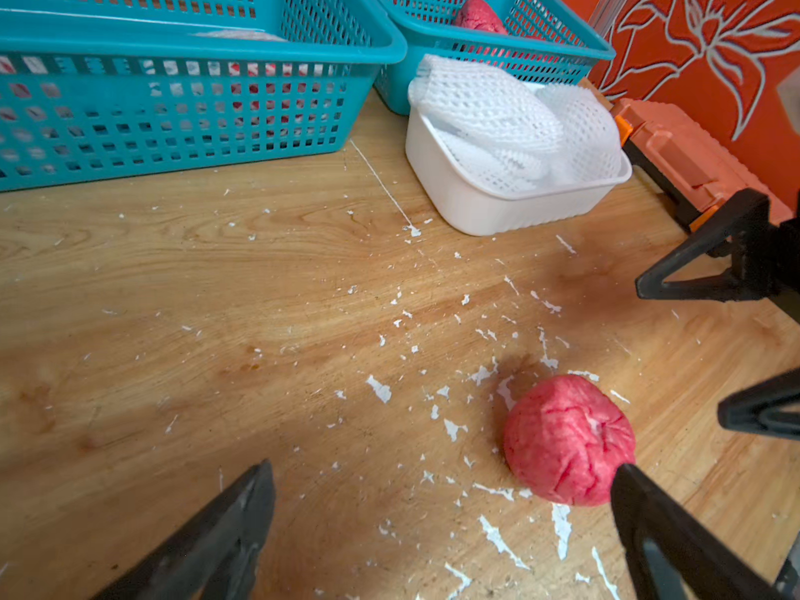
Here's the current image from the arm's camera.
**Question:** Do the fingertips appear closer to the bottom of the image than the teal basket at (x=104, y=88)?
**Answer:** yes

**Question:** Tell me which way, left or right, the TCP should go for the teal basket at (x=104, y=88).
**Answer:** left

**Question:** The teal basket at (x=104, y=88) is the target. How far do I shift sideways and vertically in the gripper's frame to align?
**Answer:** 18.4 cm to the left, 9.7 cm up

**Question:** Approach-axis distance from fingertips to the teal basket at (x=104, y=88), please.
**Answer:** ~14.6 cm

